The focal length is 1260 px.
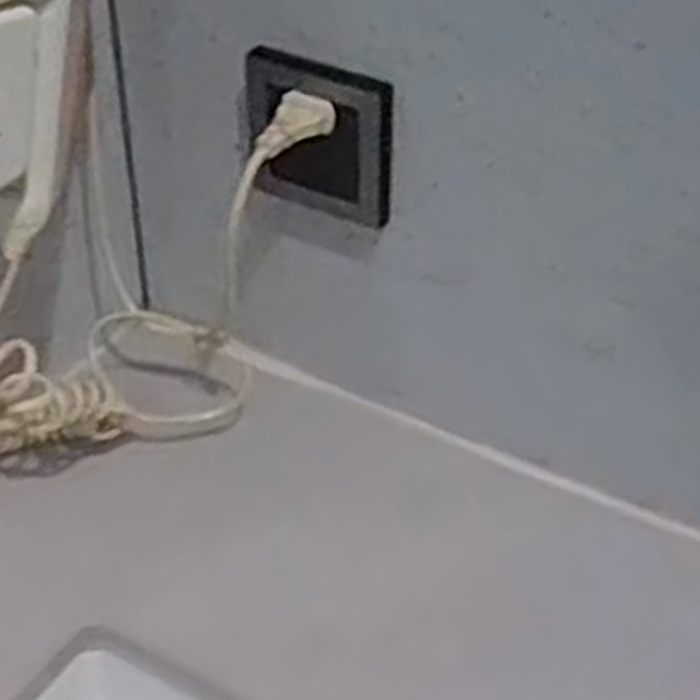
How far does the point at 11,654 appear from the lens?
67.8 cm

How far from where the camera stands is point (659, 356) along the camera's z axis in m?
0.682

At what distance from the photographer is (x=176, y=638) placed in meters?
0.690

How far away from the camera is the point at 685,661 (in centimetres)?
67.4

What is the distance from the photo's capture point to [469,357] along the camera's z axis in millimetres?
751

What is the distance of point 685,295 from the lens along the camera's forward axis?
0.651 meters

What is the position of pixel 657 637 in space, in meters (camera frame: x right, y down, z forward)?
(0.166, 0.155, 0.679)

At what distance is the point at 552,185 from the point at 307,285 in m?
0.199

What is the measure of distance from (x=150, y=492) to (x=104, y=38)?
0.909ft

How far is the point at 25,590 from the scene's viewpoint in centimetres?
71.6

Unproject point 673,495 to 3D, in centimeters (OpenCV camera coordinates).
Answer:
(18.6, 8.4, 72.1)

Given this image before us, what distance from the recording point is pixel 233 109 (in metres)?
0.757

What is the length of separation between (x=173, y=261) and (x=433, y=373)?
209 mm

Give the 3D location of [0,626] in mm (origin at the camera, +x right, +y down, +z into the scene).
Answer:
(-190, 150, 694)

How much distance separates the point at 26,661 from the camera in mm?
674

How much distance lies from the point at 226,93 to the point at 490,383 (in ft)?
0.766

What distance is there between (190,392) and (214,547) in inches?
5.33
